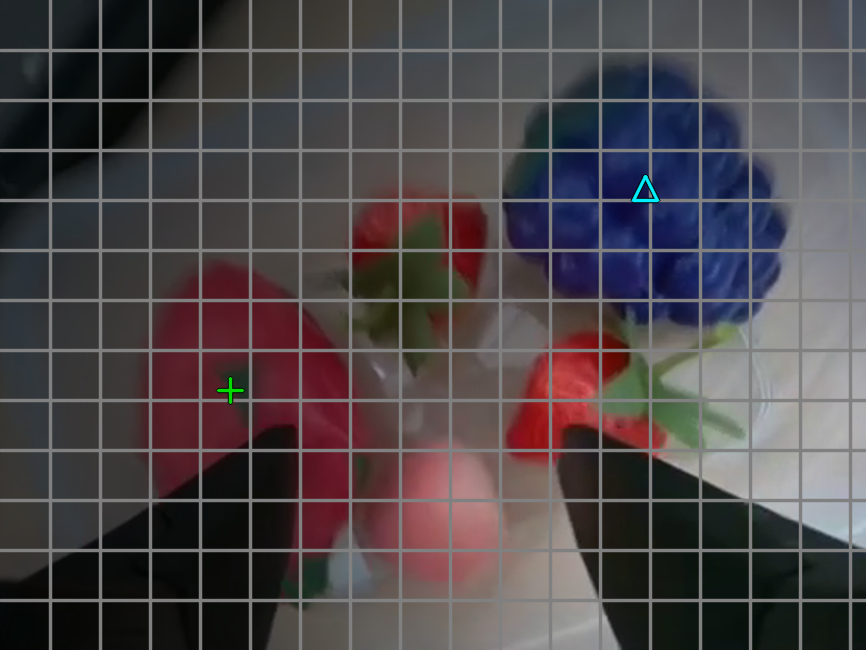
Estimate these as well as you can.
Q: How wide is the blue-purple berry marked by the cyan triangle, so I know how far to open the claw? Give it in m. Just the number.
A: 0.056
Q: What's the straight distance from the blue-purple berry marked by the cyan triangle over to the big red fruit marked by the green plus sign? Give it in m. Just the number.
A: 0.085
